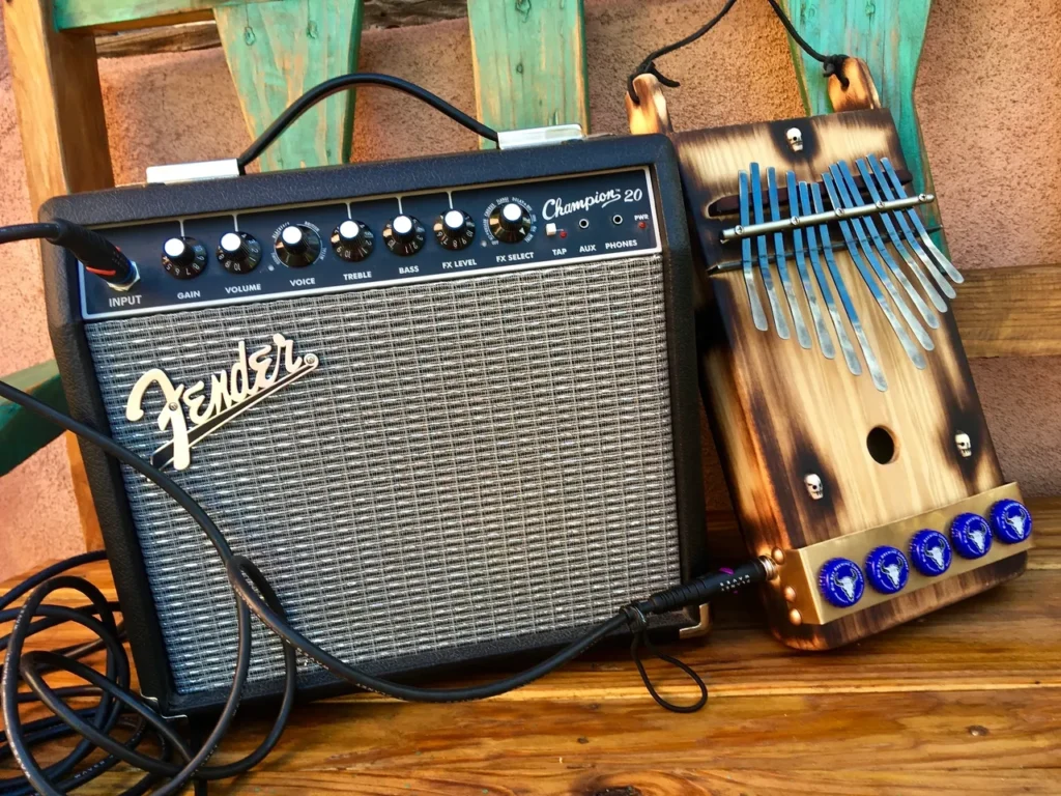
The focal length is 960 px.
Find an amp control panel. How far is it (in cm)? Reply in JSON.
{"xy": [377, 239], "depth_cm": 50.1}
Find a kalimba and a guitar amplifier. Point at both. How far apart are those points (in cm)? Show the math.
Kalimba: pixel (840, 377), depth ≈ 57.2 cm
Guitar amplifier: pixel (392, 406), depth ≈ 51.2 cm
Offset in the image plane ≈ 25.8 cm
Depth offset = 57.2 - 51.2 = 6.0 cm
Straight-line distance = sqrt(offset in the image plane^2 + depth offset^2) = sqrt(25.8^2 + 6.0^2) = 26.5 cm
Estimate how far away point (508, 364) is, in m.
0.517
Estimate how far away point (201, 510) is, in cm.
48.8
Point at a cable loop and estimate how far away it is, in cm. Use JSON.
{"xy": [672, 662], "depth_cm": 55.1}
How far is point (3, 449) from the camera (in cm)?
58.5
